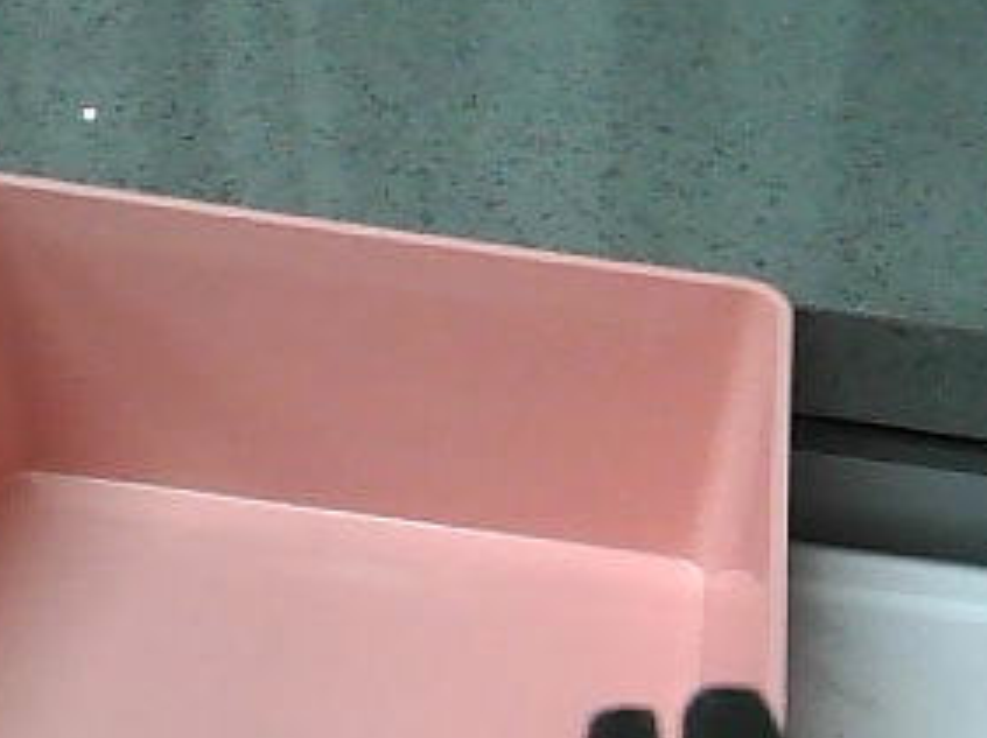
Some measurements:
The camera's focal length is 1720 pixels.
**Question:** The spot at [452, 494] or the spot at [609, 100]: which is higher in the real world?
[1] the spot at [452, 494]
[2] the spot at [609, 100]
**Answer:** 2

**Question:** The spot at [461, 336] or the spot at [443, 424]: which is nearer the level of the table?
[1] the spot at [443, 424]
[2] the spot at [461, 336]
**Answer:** 1

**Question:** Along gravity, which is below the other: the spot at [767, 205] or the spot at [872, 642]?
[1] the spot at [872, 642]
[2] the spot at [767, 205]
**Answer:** 1

